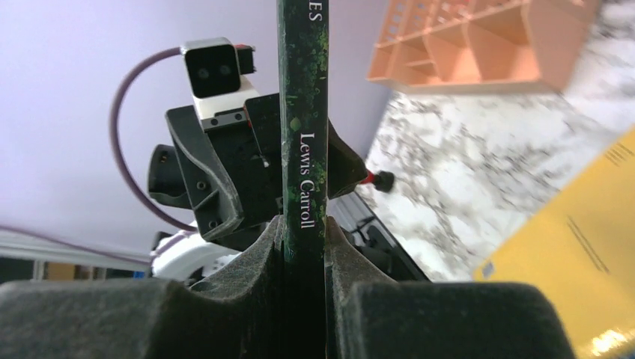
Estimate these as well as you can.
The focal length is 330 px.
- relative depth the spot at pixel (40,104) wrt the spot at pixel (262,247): 19.8 inches
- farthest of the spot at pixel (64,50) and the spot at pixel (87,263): The spot at pixel (87,263)
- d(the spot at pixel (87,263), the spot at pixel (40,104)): 13.9 inches
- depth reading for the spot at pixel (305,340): 4.0 inches
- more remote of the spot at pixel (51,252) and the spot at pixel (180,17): The spot at pixel (51,252)
